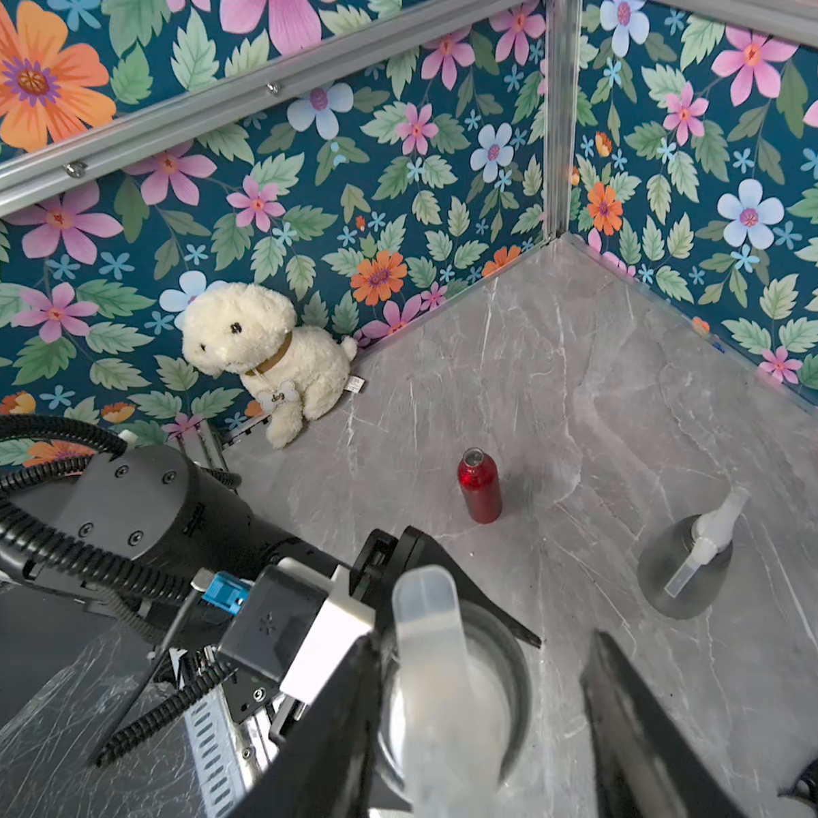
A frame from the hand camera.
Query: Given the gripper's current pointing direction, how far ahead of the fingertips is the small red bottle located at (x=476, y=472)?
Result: The small red bottle located at (x=476, y=472) is 14.5 in ahead.
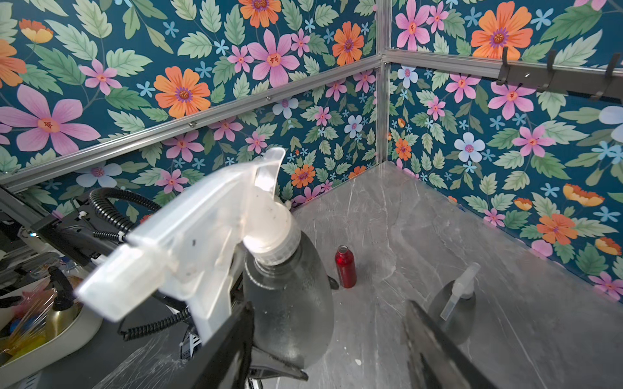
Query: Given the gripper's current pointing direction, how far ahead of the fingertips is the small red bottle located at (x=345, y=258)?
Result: The small red bottle located at (x=345, y=258) is 13.2 in ahead.
